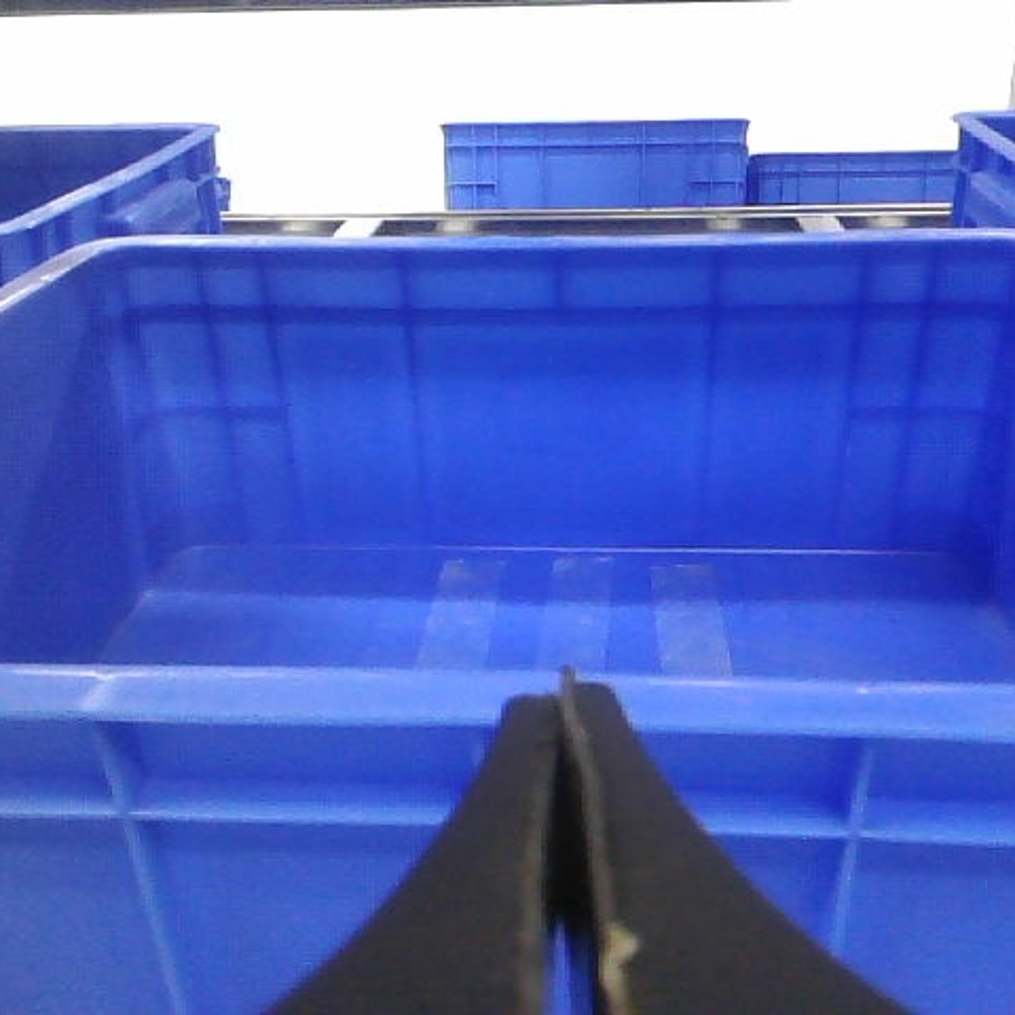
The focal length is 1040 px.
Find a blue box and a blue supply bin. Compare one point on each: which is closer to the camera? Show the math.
Blue box: pixel (37, 180), depth ≈ 78.1 cm
Blue supply bin: pixel (629, 163), depth ≈ 144.1 cm
Comparison: 78.1 < 144.1
Closer to the camera: blue box
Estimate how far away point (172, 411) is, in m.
0.503
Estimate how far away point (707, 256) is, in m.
0.453
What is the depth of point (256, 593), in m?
0.501
